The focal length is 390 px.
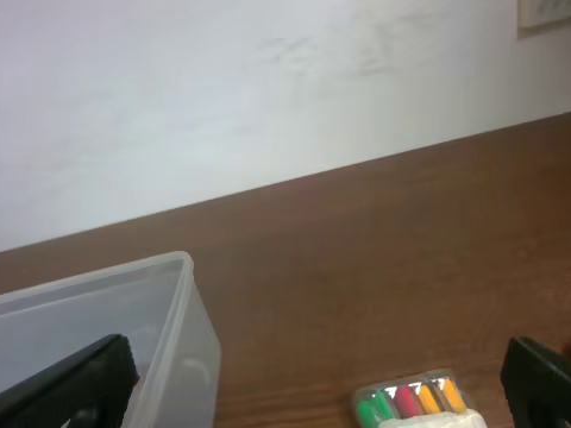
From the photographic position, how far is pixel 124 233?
24.84 inches

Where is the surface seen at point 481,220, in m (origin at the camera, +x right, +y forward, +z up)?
(0.214, 0.406, -0.007)

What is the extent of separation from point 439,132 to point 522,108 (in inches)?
5.36

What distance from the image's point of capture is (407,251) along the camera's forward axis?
15.55 inches

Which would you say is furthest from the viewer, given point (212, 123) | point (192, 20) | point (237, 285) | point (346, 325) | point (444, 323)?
point (212, 123)

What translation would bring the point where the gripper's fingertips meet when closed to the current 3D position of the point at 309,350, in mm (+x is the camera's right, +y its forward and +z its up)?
(14, 225, -79)

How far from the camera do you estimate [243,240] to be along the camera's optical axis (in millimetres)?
509

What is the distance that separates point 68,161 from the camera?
24.61 inches

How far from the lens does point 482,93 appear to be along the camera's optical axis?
572 mm

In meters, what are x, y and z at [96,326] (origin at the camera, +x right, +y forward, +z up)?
(-0.146, 0.311, -0.088)

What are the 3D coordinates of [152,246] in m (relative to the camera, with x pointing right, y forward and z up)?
(-0.188, 0.566, -0.047)

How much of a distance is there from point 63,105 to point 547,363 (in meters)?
0.66

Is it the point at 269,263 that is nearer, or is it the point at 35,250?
the point at 269,263

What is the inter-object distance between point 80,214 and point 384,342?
1.870 ft

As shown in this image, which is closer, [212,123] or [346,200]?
[346,200]

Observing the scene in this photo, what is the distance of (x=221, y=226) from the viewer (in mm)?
560

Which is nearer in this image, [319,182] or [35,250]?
[319,182]

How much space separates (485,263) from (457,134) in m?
0.32

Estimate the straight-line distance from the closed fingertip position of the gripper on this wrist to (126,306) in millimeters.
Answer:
244

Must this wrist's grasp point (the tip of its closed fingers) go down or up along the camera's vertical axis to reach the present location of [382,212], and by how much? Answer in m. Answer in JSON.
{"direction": "up", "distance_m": 0.037}

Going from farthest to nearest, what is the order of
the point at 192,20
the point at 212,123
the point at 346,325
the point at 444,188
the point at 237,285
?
the point at 212,123, the point at 192,20, the point at 444,188, the point at 237,285, the point at 346,325

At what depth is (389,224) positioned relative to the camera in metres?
0.45

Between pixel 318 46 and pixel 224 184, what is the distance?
26.1 cm

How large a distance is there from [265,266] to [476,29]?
0.45 m

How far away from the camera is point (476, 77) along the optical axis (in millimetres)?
560

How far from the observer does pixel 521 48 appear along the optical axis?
0.54m

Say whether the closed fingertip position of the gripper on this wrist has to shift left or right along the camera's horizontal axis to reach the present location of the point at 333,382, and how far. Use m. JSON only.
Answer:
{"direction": "right", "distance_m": 0.029}
